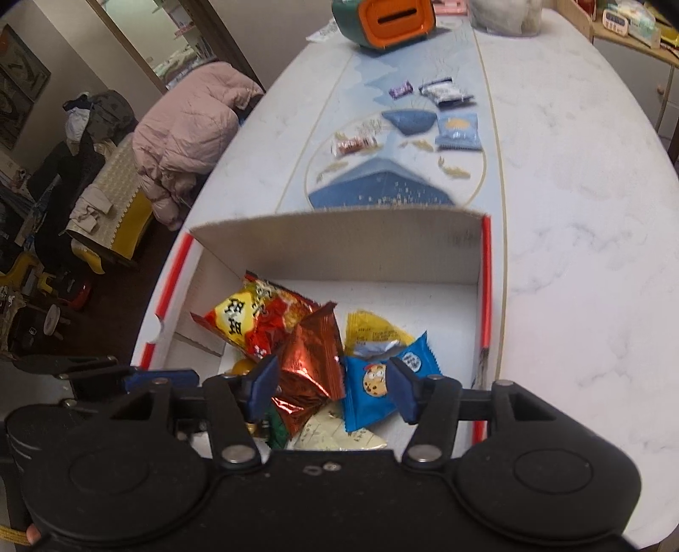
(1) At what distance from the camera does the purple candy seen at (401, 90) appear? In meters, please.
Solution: 0.45 meters.
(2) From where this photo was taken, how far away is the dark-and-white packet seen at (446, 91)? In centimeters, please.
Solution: 40 centimeters.
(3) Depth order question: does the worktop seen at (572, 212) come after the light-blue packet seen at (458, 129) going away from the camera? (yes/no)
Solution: No.
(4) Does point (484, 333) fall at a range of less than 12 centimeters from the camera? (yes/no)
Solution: No.
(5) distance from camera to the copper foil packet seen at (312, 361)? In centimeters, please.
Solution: 23 centimeters.
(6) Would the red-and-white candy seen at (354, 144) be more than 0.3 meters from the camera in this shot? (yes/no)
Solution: Yes.
